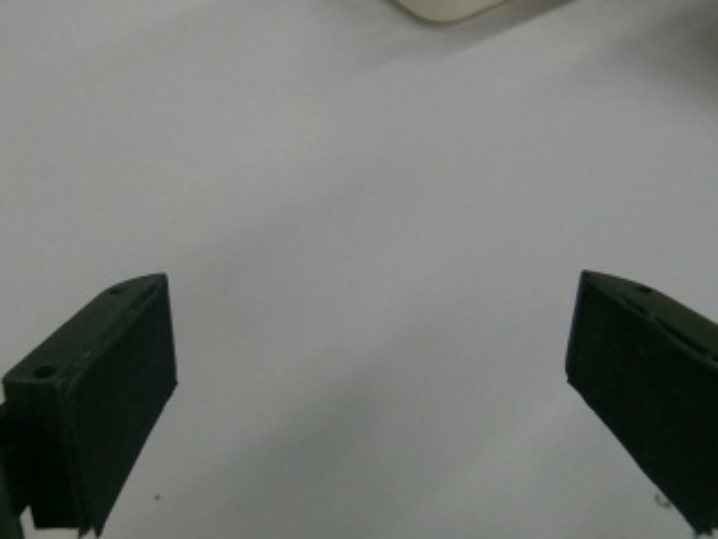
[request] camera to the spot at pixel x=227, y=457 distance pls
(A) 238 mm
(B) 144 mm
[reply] B
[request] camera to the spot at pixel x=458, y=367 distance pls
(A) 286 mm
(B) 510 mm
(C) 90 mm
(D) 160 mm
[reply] D
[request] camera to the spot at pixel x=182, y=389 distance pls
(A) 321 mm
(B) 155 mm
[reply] B
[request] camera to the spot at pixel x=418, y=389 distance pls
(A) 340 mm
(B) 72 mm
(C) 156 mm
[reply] C
